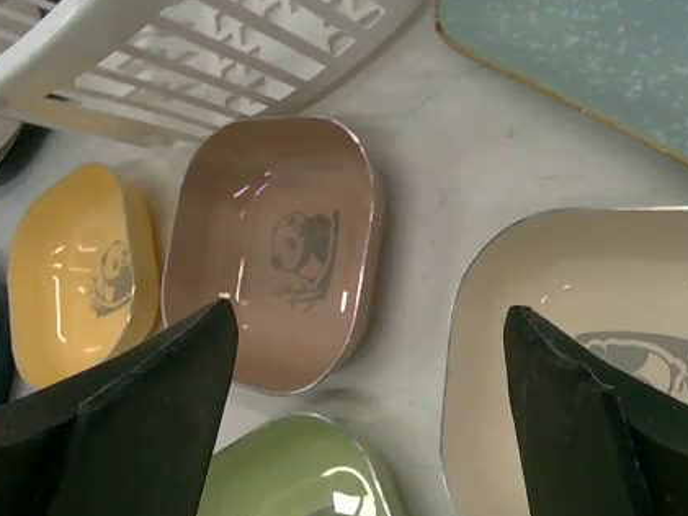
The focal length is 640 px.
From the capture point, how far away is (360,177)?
340 mm

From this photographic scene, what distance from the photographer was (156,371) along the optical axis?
10.4cm

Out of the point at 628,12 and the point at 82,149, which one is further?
the point at 82,149

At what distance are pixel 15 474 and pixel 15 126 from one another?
2.004 ft

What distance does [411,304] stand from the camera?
12.64 inches

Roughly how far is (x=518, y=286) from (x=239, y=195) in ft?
0.61

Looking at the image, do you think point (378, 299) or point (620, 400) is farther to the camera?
point (378, 299)

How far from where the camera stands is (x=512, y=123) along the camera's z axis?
299 mm

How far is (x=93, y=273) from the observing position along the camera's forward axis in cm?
48.9

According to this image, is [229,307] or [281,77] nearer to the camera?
[229,307]

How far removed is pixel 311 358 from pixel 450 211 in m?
0.11

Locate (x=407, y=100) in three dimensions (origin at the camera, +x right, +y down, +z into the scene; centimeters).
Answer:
(3.4, -8.4, 33.8)

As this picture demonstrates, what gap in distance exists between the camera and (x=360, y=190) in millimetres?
343

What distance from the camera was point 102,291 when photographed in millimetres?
480

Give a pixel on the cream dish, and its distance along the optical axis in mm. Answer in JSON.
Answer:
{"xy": [657, 338], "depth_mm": 246}

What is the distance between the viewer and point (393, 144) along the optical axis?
0.34 m

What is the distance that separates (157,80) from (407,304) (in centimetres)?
18.4

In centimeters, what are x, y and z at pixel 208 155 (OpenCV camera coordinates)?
(-7.9, -6.0, 38.3)
